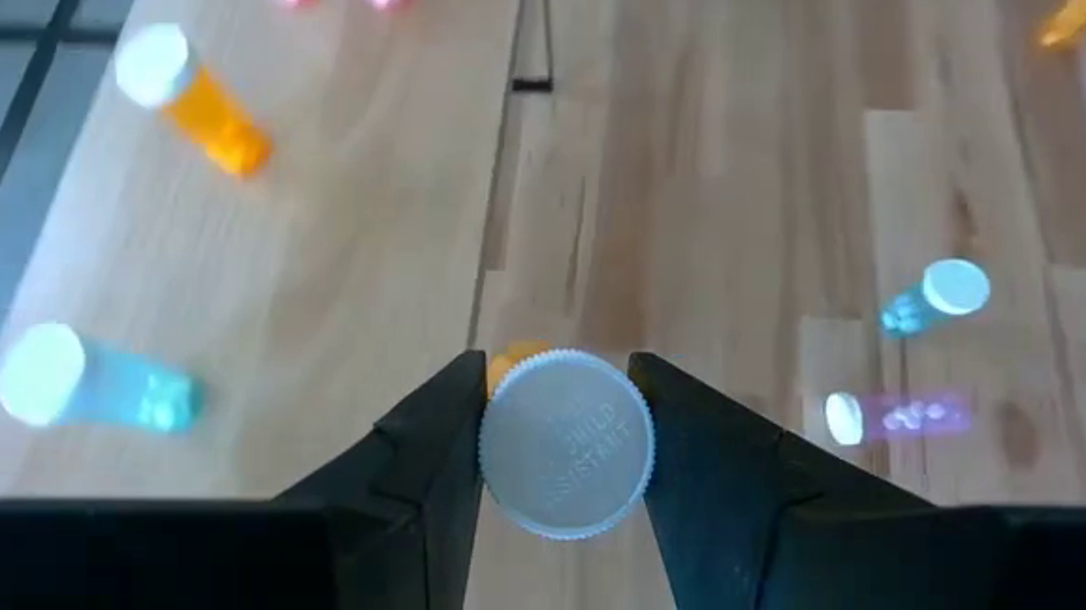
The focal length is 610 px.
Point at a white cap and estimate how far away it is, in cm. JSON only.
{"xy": [42, 368], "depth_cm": 17.3}
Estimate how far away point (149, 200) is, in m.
0.26
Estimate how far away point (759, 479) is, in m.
0.06
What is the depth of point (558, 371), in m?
0.09
